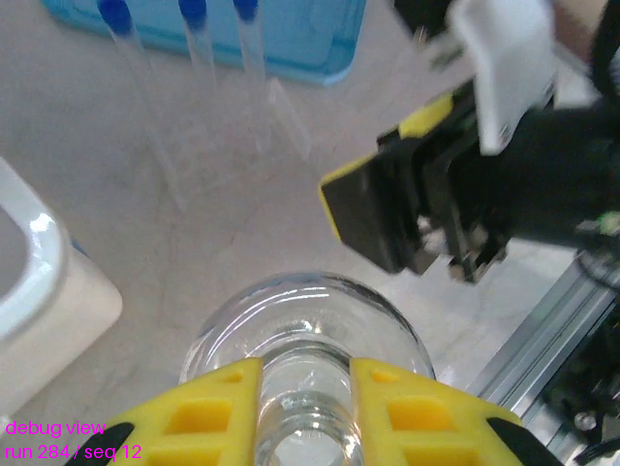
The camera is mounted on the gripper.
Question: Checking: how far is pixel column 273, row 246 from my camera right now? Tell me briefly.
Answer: Close to 13.7 inches.

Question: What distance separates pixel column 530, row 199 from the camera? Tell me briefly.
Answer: 5.5 inches, roughly.

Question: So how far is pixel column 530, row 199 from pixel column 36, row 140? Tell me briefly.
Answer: Approximately 15.9 inches.

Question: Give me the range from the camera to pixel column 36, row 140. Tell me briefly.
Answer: Roughly 13.9 inches.

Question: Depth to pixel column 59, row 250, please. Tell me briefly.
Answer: Looks like 6.3 inches.

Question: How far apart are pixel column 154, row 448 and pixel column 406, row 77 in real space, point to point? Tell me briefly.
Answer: It comes to 17.4 inches.

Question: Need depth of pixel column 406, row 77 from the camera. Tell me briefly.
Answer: The camera is 16.6 inches from pixel column 406, row 77.

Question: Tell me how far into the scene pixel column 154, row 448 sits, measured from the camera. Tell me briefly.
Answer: Pixel column 154, row 448 sits about 2.3 inches away.

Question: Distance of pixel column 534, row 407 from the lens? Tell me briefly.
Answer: The depth is 13.0 inches.

